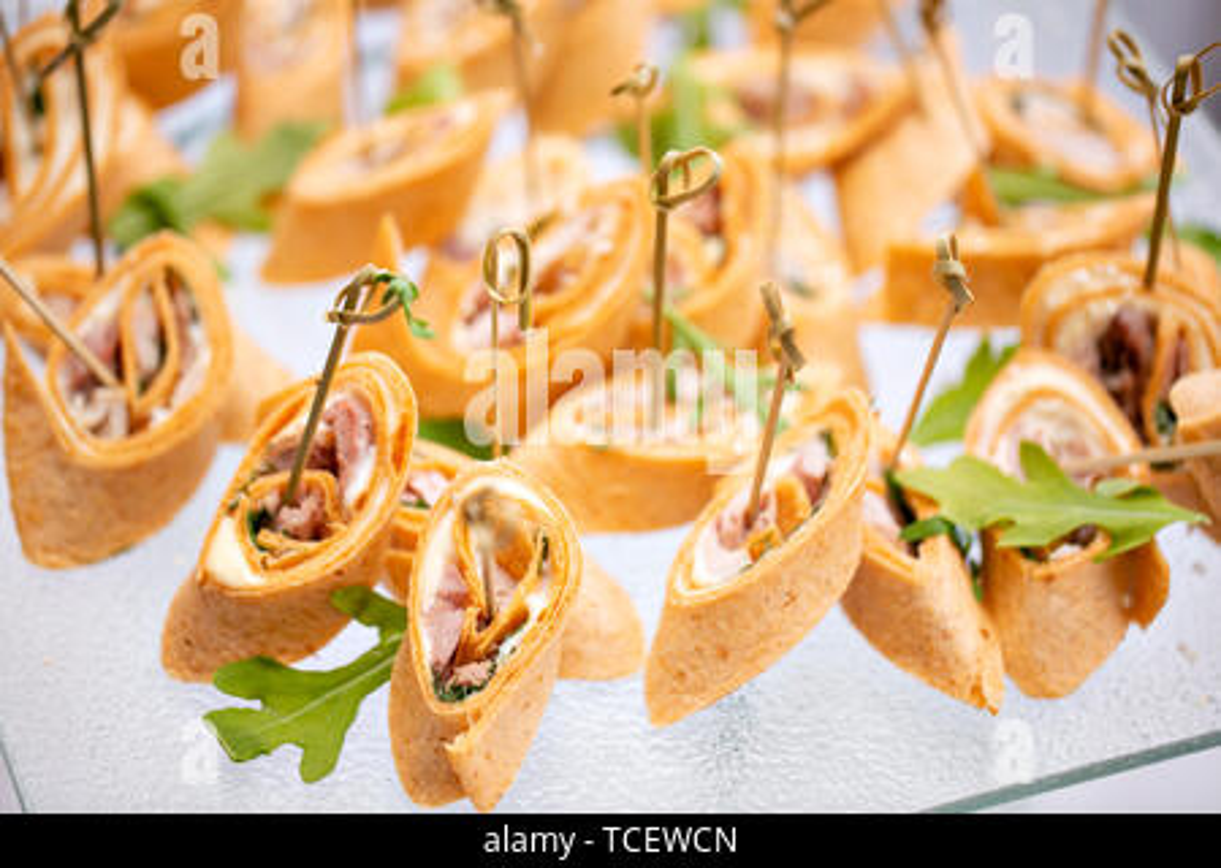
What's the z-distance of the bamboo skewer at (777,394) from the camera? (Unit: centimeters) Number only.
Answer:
39
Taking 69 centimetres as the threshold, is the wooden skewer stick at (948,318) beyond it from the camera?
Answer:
no
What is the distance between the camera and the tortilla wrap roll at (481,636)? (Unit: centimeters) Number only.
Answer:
39
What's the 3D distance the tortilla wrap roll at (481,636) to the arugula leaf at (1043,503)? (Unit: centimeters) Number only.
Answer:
11
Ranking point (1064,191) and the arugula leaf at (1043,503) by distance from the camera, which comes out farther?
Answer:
point (1064,191)
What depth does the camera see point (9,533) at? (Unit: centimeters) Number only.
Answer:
45
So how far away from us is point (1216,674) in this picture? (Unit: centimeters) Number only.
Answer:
43
